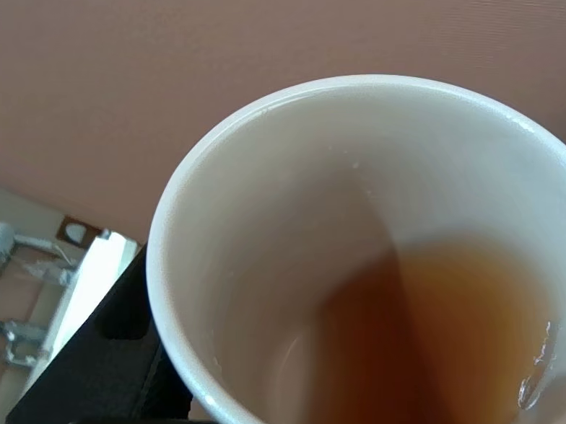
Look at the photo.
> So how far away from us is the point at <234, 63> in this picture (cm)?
30.0
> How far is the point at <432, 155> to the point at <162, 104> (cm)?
25.0
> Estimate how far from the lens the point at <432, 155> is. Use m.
0.115
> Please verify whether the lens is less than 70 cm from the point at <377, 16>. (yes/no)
yes
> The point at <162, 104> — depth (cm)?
32.7
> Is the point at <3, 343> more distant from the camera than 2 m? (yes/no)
no
